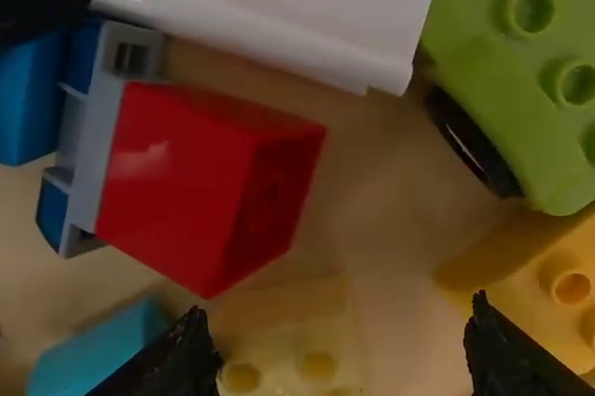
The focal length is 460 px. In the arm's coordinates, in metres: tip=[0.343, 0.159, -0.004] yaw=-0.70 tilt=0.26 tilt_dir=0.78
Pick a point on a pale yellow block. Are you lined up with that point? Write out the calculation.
Pale yellow block: at (286, 381)
Going straight down, the gripper lands at: (333, 325)
Gap right in the image ≈ -0.010 m
Gap up in the image ≈ -0.011 m
Image right, in the arm's axes = (cos(yaw), sin(yaw)) = (cos(-0.70), sin(-0.70)) = (0.765, -0.644)
Image up, in the arm's axes = (-sin(yaw), cos(yaw)) = (0.644, 0.765)
Move = gap right × image right + gap up × image up = -0.010 × (0.765, -0.644) + (-0.011) × (0.644, 0.765) = (-0.015, -0.002) m
Target = tip + move = (0.343, 0.159) + (-0.015, -0.002) = (0.328, 0.157) m
Distance to move = √((-0.015)² + (-0.002)²) = 0.015 m
Lined up (within 0.02 m)? 0.015 < 0.02, so yes
